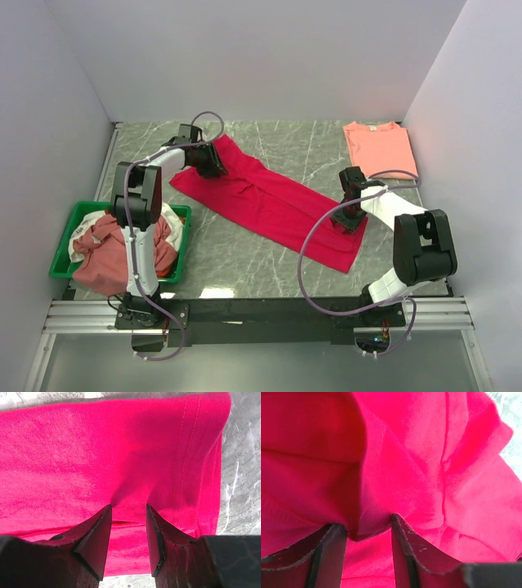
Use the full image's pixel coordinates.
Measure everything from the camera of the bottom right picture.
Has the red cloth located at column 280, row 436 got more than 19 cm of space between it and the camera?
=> No
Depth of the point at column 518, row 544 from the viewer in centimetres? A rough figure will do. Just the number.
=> 40
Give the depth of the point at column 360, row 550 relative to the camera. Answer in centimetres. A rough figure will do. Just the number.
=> 17
